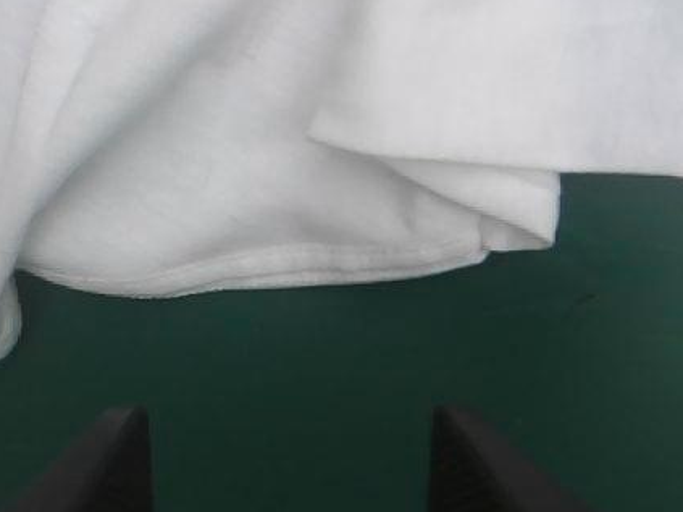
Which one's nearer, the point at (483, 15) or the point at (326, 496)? The point at (483, 15).
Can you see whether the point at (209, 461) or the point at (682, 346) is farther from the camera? The point at (209, 461).
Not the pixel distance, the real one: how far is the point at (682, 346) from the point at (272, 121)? 4 inches.
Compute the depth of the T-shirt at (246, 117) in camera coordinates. 7 inches.
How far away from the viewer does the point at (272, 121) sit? 7 inches.
